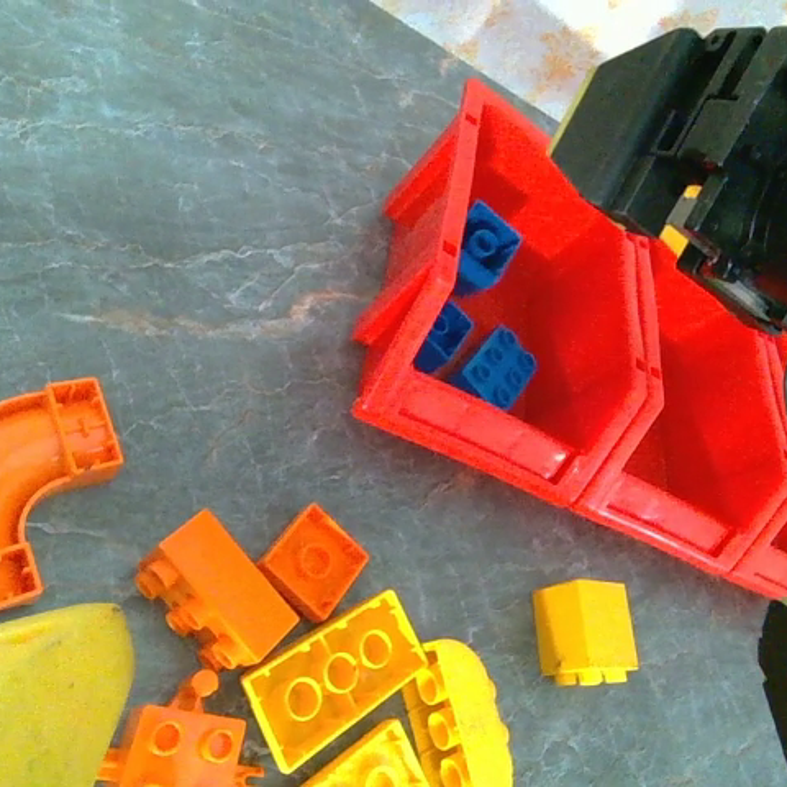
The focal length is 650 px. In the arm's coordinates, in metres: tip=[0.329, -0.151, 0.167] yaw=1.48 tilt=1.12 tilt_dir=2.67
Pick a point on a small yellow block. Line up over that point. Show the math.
Small yellow block: at (381, 758)
Going straight down, the gripper lands at: (164, 706)
Error right in the image ≈ 0.080 m
Error up in the image ≈ -0.012 m
Image right, in the arm's axes = (cos(yaw), sin(yaw)) = (cos(1.48), sin(1.48)) = (0.091, 0.996)
Image up, in the arm's axes = (-sin(yaw), cos(yaw)) = (-0.996, 0.091)
Move = error right · image right + error up · image up = 0.080 · (0.091, 0.996) + (-0.012) · (-0.996, 0.091) = (0.019, 0.079) m
Goal = tip + move = (0.329, -0.151) + (0.019, 0.079) = (0.348, -0.072) m
Distance to move = √(0.019² + 0.079²) = 0.081 m
Lined up already (within 0.02 m)? 0.081 ≥ 0.02, so no
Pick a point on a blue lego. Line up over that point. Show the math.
Blue lego: at (497, 373)
Going straight down, the gripper lands at: (164, 706)
Error right in the image ≈ 0.131 m
Error up in the image ≈ 0.162 m
Image right, in the arm's axes = (cos(yaw), sin(yaw)) = (cos(1.48), sin(1.48)) = (0.091, 0.996)
Image up, in the arm's axes = (-sin(yaw), cos(yaw)) = (-0.996, 0.091)
Move = error right · image right + error up · image up = 0.131 · (0.091, 0.996) + 0.162 · (-0.996, 0.091) = (-0.149, 0.145) m
Goal = tip + move = (0.329, -0.151) + (-0.149, 0.145) = (0.180, -0.006) m
Distance to move = √((-0.149)² + 0.145²) = 0.208 m
Lined up already (within 0.02 m)? 0.208 ≥ 0.02, so no
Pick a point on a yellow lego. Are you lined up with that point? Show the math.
Yellow lego: at (584, 632)
Going straight down, the gripper lands at: (164, 706)
Error right in the image ≈ 0.168 m
Error up in the image ≈ 0.037 m
Image right, in the arm's axes = (cos(yaw), sin(yaw)) = (cos(1.48), sin(1.48)) = (0.091, 0.996)
Image up, in the arm's axes = (-sin(yaw), cos(yaw)) = (-0.996, 0.091)
Move = error right · image right + error up · image up = 0.168 · (0.091, 0.996) + 0.037 · (-0.996, 0.091) = (-0.022, 0.171) m
Goal = tip + move = (0.329, -0.151) + (-0.022, 0.171) = (0.307, 0.020) m
Distance to move = √((-0.022)² + 0.171²) = 0.172 m
Lined up (within 0.02 m)? 0.172 ≥ 0.02, so no
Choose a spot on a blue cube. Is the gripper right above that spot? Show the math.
Blue cube: at (453, 327)
Going straight down, the gripper lands at: (164, 706)
Error right in the image ≈ 0.103 m
Error up in the image ≈ 0.178 m
Image right, in the arm's axes = (cos(yaw), sin(yaw)) = (cos(1.48), sin(1.48)) = (0.091, 0.996)
Image up, in the arm's axes = (-sin(yaw), cos(yaw)) = (-0.996, 0.091)
Move = error right · image right + error up · image up = 0.103 · (0.091, 0.996) + 0.178 · (-0.996, 0.091) = (-0.168, 0.119) m
Goal = tip + move = (0.329, -0.151) + (-0.168, 0.119) = (0.161, -0.032) m
Distance to move = √((-0.168)² + 0.119²) = 0.206 m
Lined up (within 0.02 m)? 0.206 ≥ 0.02, so no
